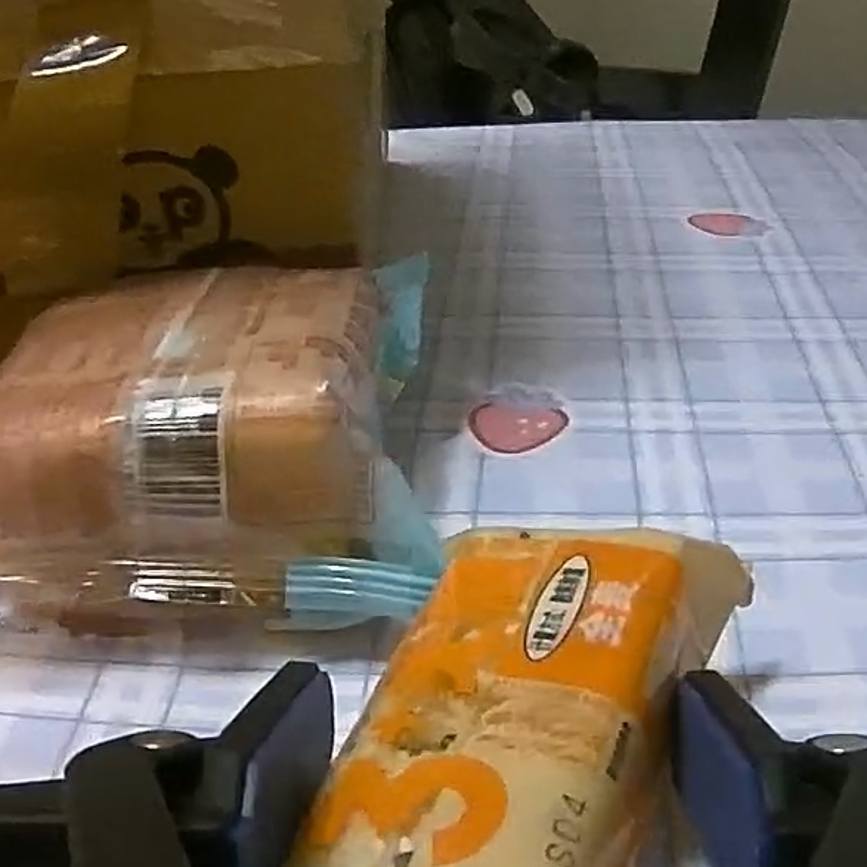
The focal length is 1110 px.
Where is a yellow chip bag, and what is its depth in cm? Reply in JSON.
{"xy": [467, 850], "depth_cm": 10.9}
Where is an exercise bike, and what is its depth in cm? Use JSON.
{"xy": [474, 56], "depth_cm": 96.7}
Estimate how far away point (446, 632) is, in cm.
13.7
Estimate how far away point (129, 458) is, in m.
0.19
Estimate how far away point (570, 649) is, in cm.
13.0
